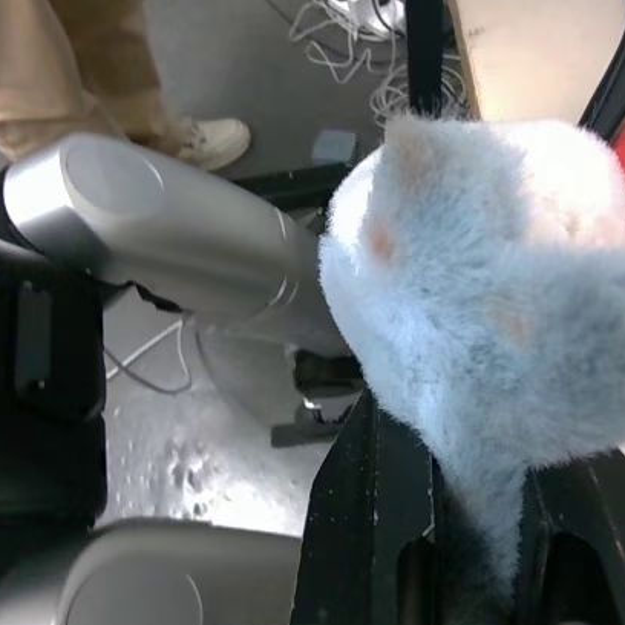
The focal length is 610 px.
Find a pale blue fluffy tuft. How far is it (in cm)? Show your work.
Pixel: (510, 288)
Endpoints: (398, 114), (604, 451)
Size in pixels = √((604 - 398)² + (451 - 114)²) = 395 px
Physical size ≈ 4.0 cm
Depth = focal length · physical size / size in pixels = 610 · 4.0 / 395 = 6.2 cm
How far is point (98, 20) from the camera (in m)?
0.80
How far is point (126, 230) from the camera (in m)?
0.32
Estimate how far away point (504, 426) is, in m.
0.06
